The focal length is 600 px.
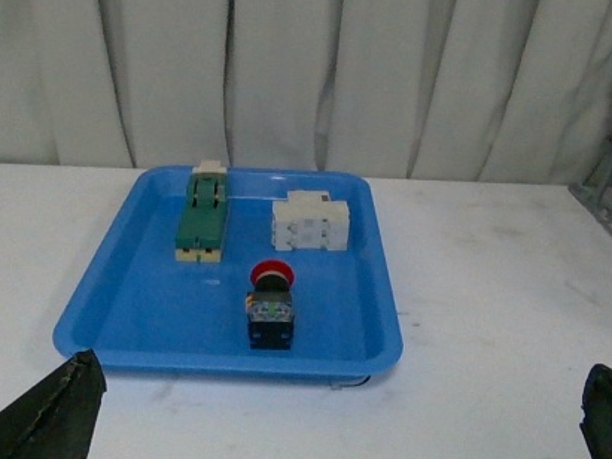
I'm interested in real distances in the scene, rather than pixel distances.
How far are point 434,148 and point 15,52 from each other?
50.2 centimetres

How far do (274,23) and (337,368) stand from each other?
393 millimetres

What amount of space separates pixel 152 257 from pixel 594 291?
0.429m

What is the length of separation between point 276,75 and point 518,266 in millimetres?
334

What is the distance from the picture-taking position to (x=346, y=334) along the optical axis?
0.500 metres

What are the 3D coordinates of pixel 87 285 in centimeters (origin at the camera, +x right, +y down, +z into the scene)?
(-18.3, 4.7, 48.8)

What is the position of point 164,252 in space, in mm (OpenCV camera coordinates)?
(-142, 23, 590)

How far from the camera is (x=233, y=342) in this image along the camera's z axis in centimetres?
48.5

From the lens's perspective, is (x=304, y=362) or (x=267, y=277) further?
(x=267, y=277)

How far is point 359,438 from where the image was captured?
0.413 m

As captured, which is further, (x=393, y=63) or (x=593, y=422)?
(x=393, y=63)

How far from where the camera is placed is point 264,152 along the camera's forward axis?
737 millimetres

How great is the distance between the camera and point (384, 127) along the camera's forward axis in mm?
717

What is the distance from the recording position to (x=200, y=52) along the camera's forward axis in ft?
2.163

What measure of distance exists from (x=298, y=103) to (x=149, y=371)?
1.221ft

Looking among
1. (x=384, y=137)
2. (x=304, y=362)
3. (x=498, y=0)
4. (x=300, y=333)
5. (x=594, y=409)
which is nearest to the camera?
(x=594, y=409)

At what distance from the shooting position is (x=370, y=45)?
2.151 feet

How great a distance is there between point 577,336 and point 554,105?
290 millimetres

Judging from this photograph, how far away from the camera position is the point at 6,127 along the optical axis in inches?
28.08

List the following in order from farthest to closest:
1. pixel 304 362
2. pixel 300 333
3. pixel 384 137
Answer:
pixel 384 137, pixel 300 333, pixel 304 362

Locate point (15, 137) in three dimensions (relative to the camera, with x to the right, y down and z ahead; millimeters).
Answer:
(-361, -114, 721)

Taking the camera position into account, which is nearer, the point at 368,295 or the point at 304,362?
the point at 304,362

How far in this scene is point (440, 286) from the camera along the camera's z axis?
1.884 feet
